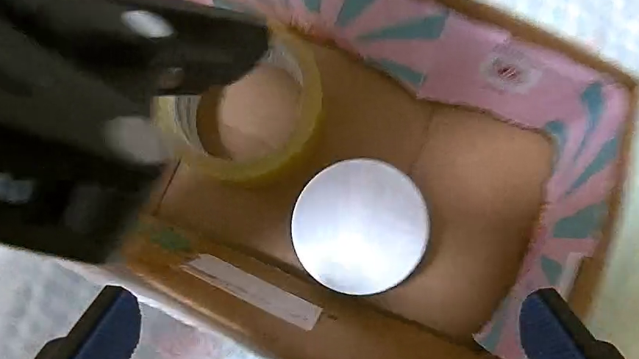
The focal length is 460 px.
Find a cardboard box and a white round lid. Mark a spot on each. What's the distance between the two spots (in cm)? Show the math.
Cardboard box: at (401, 346), depth ≈ 18.6 cm
White round lid: at (360, 227), depth ≈ 20.8 cm
Difference across the image ≈ 5.3 cm
Depth difference = 20.8 - 18.6 = 2.2 cm
Total distance = sqrt(difference across the image^2 + depth difference^2) = sqrt(5.3^2 + 2.2^2) = 5.7 cm
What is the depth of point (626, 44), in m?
0.25
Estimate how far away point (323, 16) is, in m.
0.23
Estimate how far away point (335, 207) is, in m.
0.21
